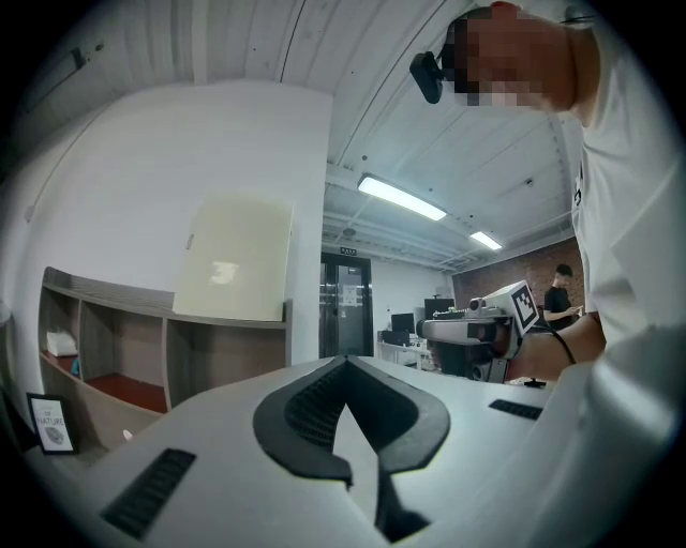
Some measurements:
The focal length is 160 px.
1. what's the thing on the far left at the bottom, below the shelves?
a black-framed print
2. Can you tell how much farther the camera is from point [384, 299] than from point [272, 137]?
~10.2 ft
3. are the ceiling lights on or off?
they're on
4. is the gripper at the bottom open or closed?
the black jaws look partly open, with a gap between them and their tips close together.
